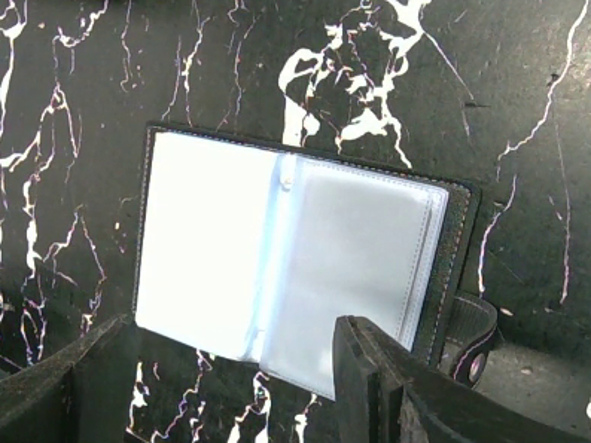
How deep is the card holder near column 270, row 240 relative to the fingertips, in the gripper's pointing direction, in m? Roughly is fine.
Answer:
It's 0.09m.
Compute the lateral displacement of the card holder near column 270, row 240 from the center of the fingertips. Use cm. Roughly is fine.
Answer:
Maybe 1cm to the right.
